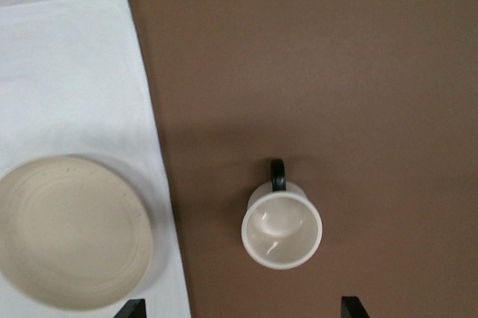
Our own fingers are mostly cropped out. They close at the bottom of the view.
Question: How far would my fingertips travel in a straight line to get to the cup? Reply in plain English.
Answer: The cup sits 31.1cm from the gripper's fingertips.

